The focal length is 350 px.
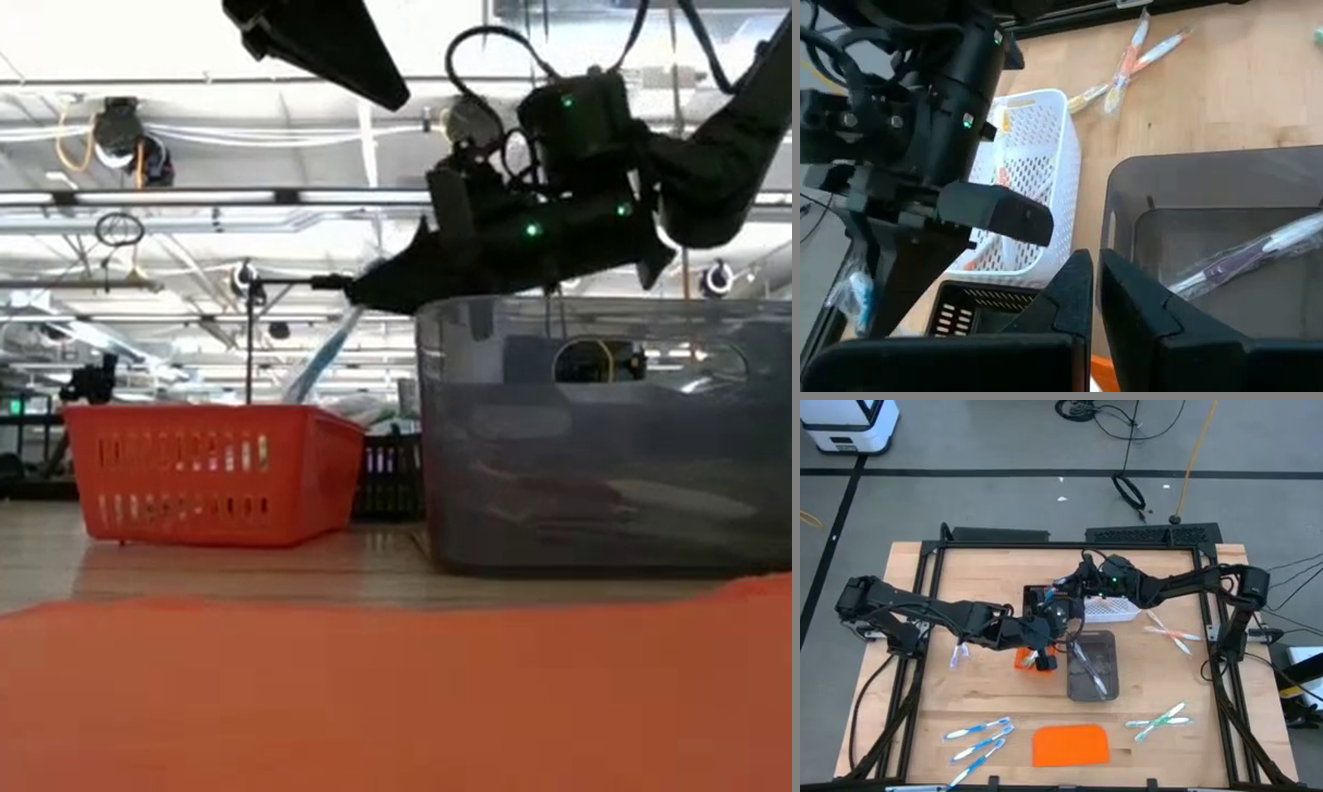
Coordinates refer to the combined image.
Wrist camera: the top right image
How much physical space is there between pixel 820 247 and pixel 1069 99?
1858 millimetres

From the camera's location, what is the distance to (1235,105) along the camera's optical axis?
0.374 meters

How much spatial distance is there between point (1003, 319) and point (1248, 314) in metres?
0.220

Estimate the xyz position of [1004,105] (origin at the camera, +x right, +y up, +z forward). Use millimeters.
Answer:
(-61, 96, 373)

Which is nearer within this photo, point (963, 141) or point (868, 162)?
point (868, 162)

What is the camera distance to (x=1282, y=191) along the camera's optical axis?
288 millimetres

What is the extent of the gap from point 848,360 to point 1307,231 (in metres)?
0.317

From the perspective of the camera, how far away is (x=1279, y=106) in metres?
0.357

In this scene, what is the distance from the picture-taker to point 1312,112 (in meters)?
0.342

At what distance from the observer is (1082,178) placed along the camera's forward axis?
0.397 meters

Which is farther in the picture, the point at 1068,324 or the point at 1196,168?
the point at 1196,168

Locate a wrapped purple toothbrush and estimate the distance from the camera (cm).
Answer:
(1262, 247), 27.3 cm

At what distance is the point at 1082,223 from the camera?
36.9cm

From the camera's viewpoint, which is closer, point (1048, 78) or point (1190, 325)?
point (1190, 325)

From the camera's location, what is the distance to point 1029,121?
39.3 centimetres

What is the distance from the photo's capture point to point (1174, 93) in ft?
1.340

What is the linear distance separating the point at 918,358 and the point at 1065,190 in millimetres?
300

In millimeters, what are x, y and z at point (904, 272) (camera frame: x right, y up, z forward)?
(-89, -43, 196)
